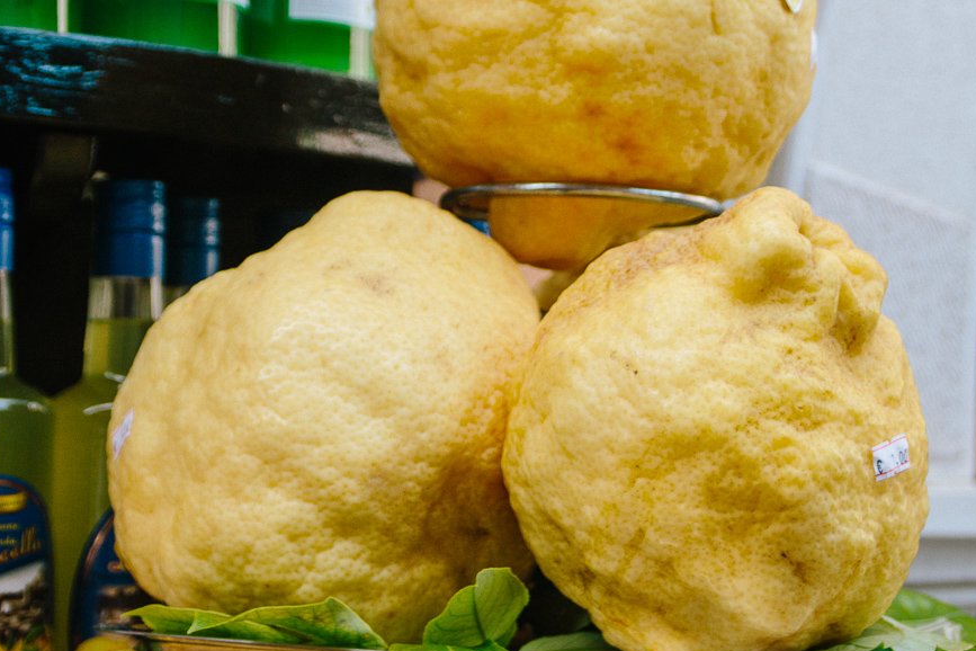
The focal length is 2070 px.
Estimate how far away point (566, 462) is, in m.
0.75
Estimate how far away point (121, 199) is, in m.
0.98
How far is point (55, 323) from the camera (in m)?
1.12
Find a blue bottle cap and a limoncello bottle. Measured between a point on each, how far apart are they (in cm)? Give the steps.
Blue bottle cap: pixel (130, 229), depth ≈ 98.3 cm
Limoncello bottle: pixel (95, 581), depth ≈ 96.8 cm
Gap in the image plane ≈ 16.4 cm
Depth gap = 98.3 − 96.8 = 1.5 cm
Distance = √(gap in the image plane² + depth gap²) = √(16.4² + 1.5²) = 16.5 cm
